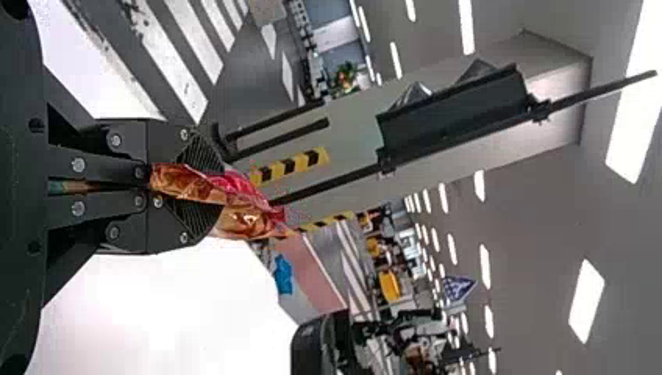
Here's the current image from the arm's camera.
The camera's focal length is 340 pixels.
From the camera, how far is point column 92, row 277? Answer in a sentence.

In camera coordinates, point column 92, row 277 has a depth of 36.0 centimetres.

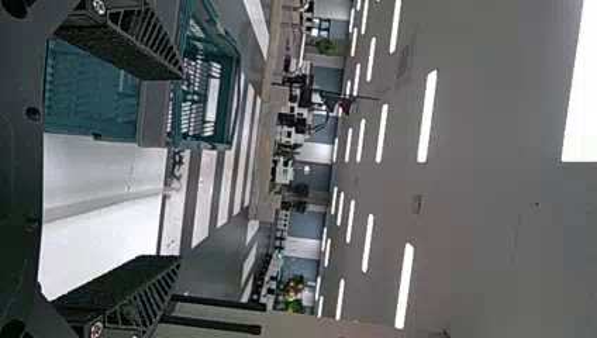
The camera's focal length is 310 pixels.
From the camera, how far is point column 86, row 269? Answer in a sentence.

In camera coordinates, point column 86, row 269 has a depth of 47.7 centimetres.

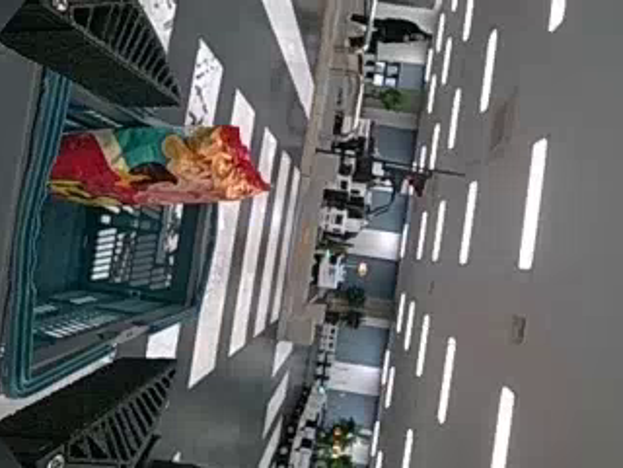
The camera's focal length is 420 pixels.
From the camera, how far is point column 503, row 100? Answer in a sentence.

In camera coordinates, point column 503, row 100 has a depth of 556.7 centimetres.

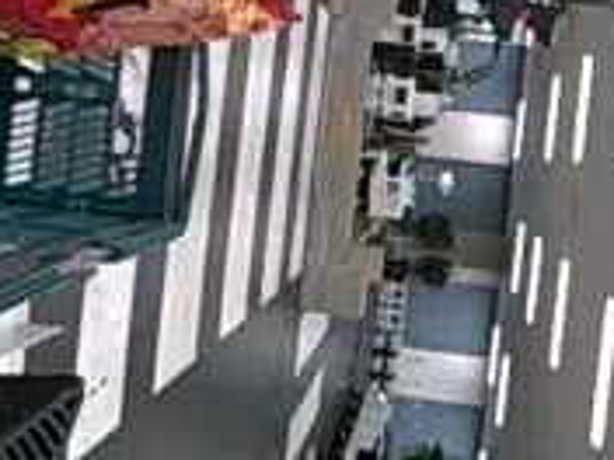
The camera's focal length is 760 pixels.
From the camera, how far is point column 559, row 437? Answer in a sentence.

In camera coordinates, point column 559, row 437 has a depth of 805.1 centimetres.

